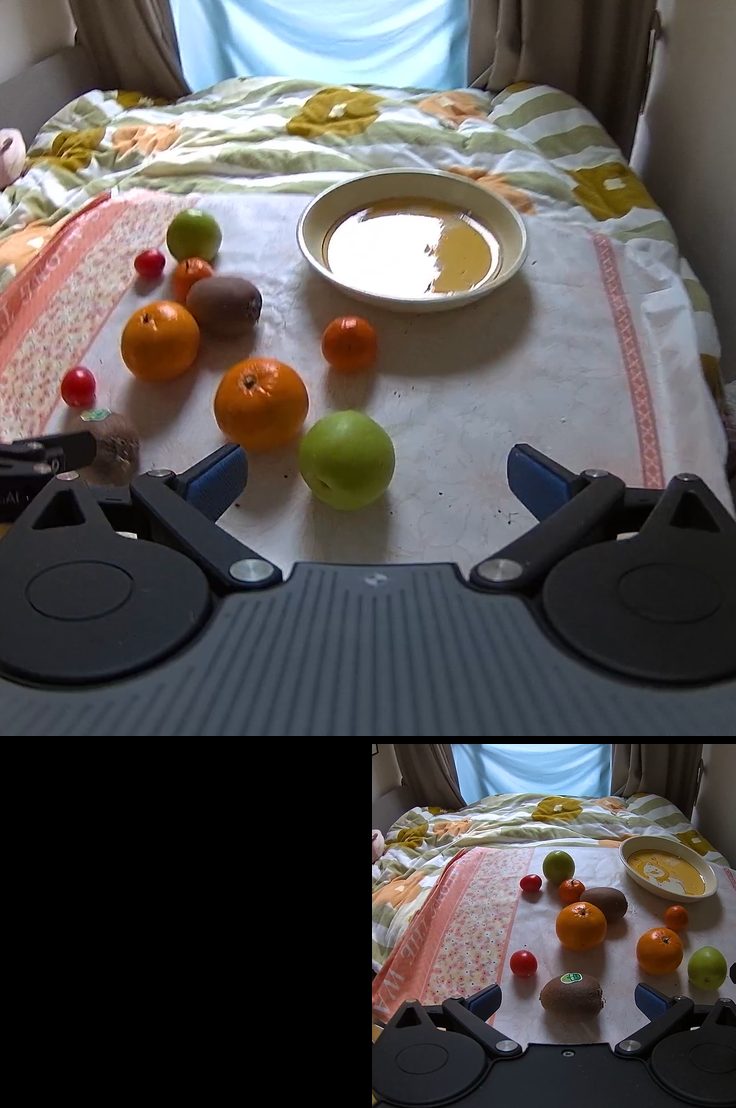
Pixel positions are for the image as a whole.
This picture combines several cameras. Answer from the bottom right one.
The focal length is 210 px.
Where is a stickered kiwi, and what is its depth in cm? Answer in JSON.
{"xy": [571, 997], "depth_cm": 18.9}
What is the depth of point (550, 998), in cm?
19.6
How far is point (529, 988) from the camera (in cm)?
23.4
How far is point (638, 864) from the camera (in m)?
0.368
